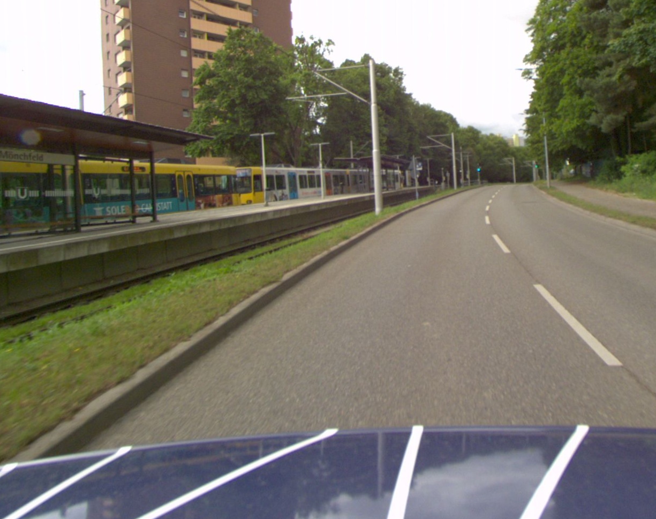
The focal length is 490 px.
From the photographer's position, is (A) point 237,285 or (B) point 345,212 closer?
(A) point 237,285

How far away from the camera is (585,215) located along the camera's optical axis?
16.2 m

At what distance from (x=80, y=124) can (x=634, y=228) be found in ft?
47.7

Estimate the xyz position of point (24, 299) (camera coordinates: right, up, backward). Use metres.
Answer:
(-5.86, -0.67, -11.31)

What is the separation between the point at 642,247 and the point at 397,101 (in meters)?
70.0

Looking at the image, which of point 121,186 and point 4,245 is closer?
point 4,245

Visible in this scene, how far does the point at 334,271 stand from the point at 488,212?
12.4 m

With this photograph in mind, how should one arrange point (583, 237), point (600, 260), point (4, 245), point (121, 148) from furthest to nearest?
point (121, 148), point (4, 245), point (583, 237), point (600, 260)

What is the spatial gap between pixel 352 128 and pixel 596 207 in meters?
55.7

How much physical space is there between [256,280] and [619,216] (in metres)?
11.3

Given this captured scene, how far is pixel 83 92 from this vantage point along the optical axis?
25155 millimetres

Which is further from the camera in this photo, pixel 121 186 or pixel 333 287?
pixel 121 186

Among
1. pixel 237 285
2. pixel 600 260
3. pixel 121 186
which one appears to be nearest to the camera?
pixel 237 285

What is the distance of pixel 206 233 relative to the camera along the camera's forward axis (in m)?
16.1

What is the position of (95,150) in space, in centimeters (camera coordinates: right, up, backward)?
(-682, 340, -1598)

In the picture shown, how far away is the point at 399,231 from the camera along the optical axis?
15.3 metres

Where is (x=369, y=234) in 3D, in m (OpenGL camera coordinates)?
(1.27, 0.73, -13.96)

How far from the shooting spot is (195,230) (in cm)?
1551

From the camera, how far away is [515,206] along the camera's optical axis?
71.6ft

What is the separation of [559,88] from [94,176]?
1140 inches

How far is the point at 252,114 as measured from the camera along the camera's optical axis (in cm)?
4332

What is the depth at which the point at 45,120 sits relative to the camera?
42.0 ft

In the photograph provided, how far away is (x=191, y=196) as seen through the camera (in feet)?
90.3
